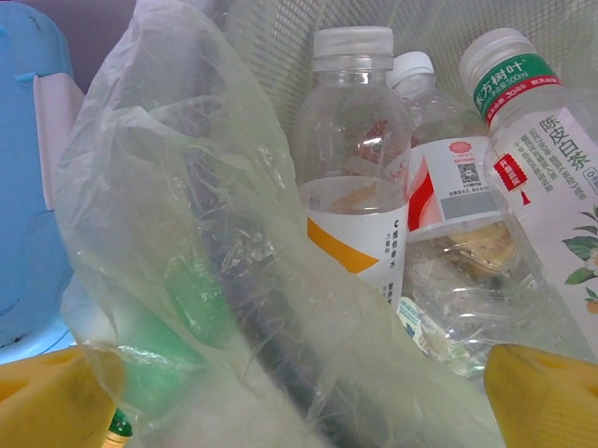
Give me the depth of point (x=29, y=427). In cm, please. Format: JSON
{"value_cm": 6.4}
Give me the depth of point (x=468, y=158). In cm, please. Format: JSON
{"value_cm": 21.0}
Under 37 centimetres from the camera, point (x=26, y=298)? Format: JSON
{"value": true}
